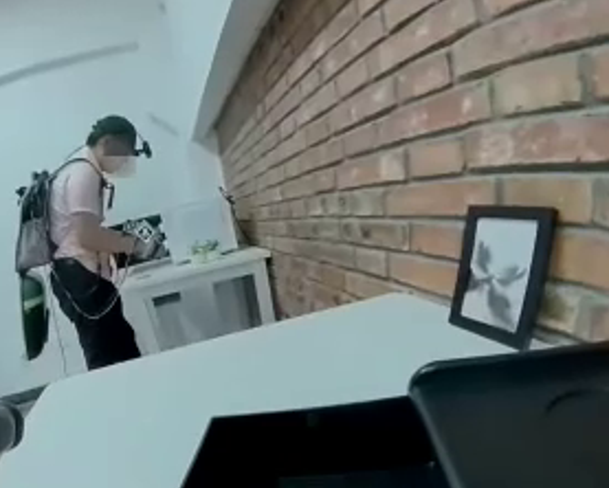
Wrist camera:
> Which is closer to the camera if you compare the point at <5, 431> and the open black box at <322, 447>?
The point at <5, 431> is nearer the lens.
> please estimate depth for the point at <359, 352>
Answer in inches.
I'd say 14 in.
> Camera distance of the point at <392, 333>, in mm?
Around 414 mm.
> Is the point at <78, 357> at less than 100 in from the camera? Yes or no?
yes
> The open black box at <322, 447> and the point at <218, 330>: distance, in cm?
About 205 cm.
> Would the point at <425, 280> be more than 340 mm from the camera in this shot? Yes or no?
yes
